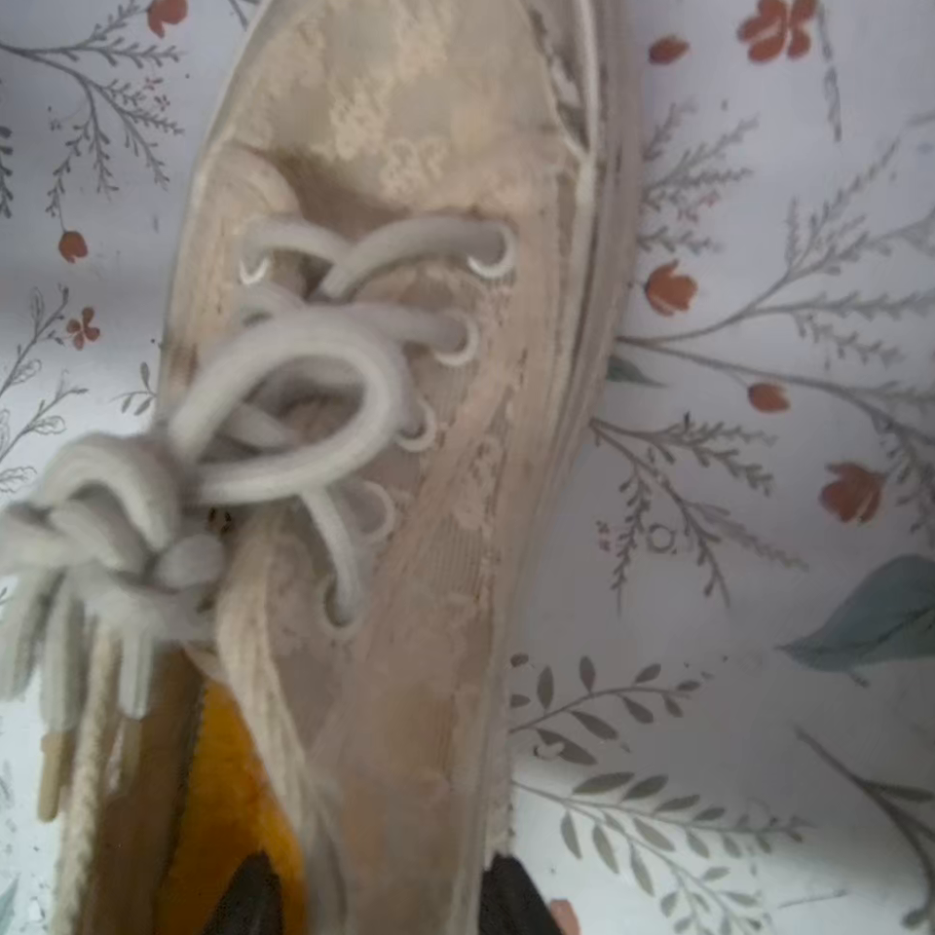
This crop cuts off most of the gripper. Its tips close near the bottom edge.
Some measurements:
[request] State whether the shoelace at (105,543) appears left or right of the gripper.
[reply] Left
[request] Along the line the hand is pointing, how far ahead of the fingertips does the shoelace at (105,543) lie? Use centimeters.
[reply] Approximately 0.7 cm
